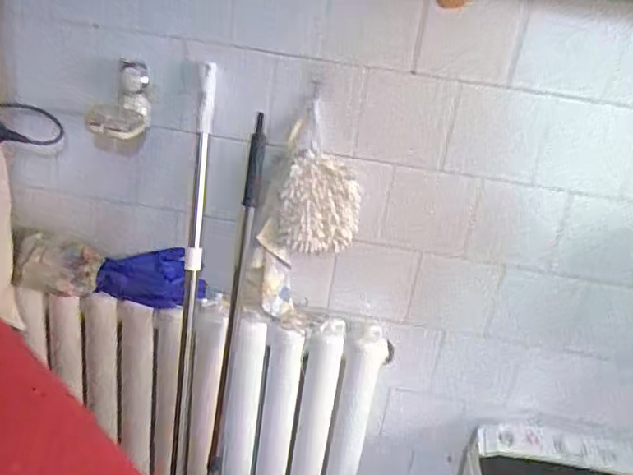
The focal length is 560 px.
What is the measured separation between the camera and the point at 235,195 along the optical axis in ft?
3.046

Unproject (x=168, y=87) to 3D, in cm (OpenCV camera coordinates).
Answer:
(-22.8, -23.1, 86.0)

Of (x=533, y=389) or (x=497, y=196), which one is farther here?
(x=533, y=389)

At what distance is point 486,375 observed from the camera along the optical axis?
1.054 m

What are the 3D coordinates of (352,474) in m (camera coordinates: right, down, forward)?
(0.073, 0.484, 1.140)

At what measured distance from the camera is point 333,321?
0.981 m

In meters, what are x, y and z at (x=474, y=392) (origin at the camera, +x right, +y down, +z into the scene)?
(0.302, 0.295, 1.064)

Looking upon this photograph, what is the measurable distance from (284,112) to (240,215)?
0.232m

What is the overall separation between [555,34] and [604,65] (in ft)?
0.292

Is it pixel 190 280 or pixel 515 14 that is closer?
pixel 515 14

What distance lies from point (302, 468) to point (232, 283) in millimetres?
410

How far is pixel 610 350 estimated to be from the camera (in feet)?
3.362

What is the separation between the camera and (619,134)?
0.888 metres

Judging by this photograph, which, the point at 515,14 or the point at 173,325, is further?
the point at 173,325

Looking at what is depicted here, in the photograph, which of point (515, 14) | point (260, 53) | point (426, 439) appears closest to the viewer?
point (515, 14)

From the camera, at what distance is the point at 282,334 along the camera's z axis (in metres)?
0.960

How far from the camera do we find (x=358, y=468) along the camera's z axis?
44.67 inches

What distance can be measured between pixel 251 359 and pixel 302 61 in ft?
1.742

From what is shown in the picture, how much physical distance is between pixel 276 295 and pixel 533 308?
1.549ft

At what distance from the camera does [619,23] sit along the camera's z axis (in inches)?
30.12

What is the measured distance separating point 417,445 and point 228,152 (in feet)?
2.296

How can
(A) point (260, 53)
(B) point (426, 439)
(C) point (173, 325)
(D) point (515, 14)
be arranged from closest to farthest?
(D) point (515, 14)
(A) point (260, 53)
(C) point (173, 325)
(B) point (426, 439)

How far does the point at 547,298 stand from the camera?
101.4cm
